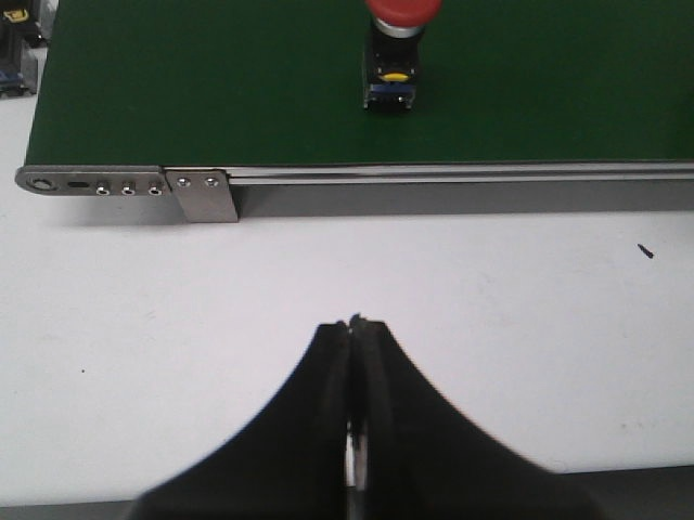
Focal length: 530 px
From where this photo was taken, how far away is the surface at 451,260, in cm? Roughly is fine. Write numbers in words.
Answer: Thirty-six centimetres.
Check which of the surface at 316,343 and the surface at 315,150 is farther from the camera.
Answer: The surface at 315,150.
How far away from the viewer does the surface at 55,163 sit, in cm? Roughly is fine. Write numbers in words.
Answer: Twenty-nine centimetres.
